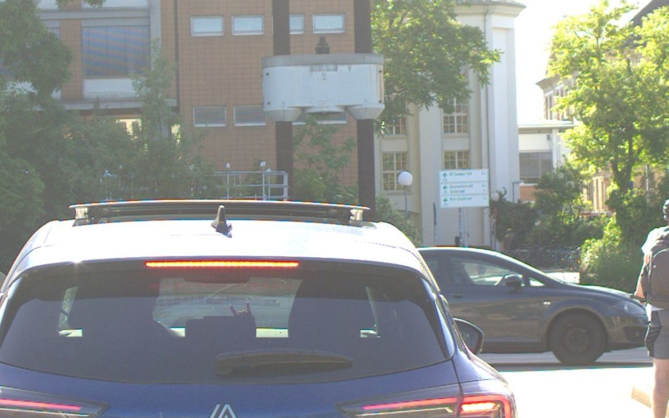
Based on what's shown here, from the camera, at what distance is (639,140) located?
252 feet

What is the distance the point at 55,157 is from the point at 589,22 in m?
27.5

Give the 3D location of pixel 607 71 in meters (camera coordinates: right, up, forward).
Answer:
(10.44, 5.24, 76.24)

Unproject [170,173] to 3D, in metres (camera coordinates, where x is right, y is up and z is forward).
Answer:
(-3.40, 0.72, 41.01)

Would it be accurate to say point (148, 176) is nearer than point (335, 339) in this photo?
No

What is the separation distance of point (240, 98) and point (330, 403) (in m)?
74.9

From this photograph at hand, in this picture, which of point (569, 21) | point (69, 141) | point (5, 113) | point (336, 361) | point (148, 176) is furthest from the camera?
point (569, 21)

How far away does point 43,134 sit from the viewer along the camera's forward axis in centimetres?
6235

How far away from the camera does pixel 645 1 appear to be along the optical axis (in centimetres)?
7048

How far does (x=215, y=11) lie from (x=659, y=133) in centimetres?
1824

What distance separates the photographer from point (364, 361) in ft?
16.5

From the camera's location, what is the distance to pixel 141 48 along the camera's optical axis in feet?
261

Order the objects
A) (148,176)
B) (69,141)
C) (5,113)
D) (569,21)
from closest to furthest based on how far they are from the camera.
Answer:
(148,176) → (5,113) → (69,141) → (569,21)

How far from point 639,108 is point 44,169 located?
1162 inches

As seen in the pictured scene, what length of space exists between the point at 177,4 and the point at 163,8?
24.7 inches

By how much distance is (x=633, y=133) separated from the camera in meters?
76.5

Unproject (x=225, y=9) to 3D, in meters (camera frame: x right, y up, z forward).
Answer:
(-4.39, 7.94, 79.58)

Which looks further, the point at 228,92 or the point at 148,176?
the point at 228,92

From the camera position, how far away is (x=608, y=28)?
79.6 m

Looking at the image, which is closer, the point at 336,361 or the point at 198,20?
the point at 336,361

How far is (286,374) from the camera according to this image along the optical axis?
16.3 feet

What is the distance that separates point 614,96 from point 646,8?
24.1 ft

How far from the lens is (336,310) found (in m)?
5.14
